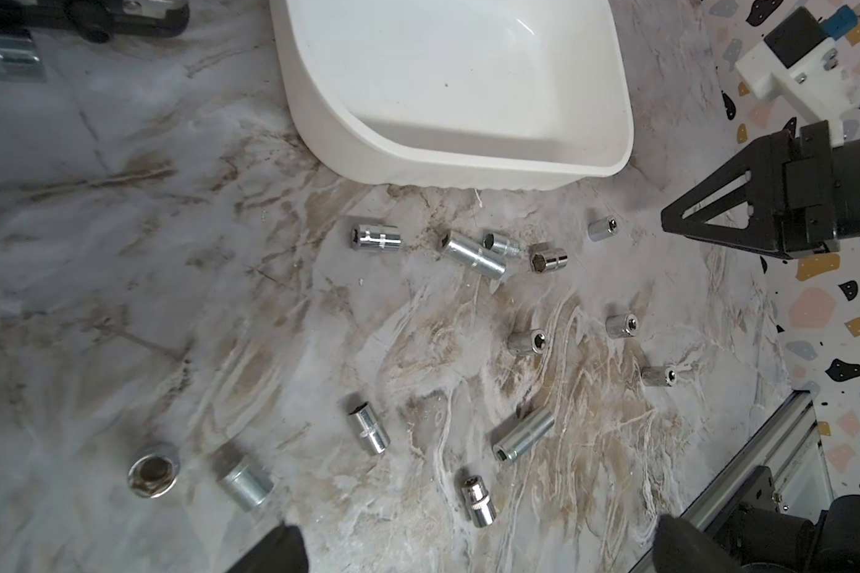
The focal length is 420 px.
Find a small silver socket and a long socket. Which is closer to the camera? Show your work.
Small silver socket: at (621, 326), depth ≈ 35.9 cm
Long socket: at (535, 424), depth ≈ 28.8 cm
Depths: 28.8 < 35.9
Answer: long socket
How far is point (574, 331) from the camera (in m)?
0.347
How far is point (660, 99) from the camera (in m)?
0.483
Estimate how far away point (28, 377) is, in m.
0.160
